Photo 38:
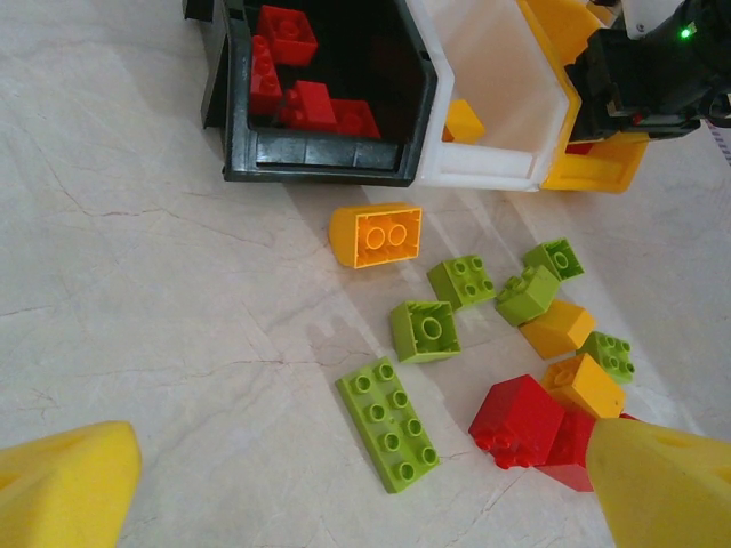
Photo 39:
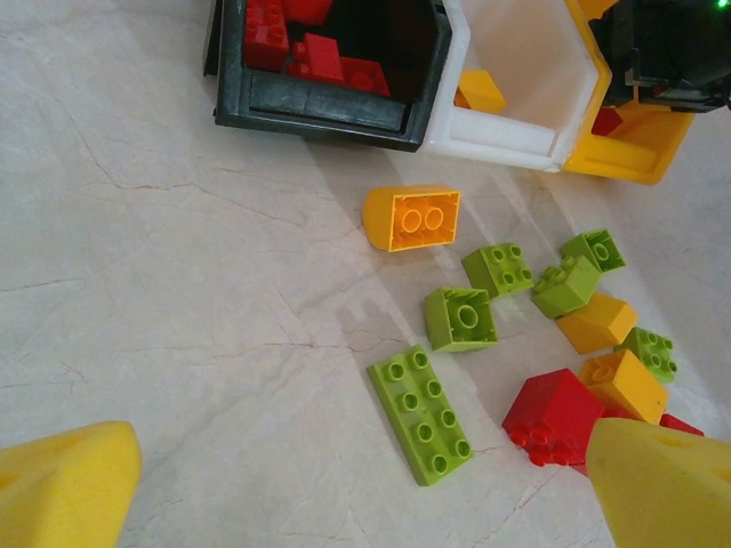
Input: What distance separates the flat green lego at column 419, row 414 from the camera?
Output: 22.3 cm
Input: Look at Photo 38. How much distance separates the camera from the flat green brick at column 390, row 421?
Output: 23.3 cm
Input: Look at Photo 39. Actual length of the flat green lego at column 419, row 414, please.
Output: 6.1 cm
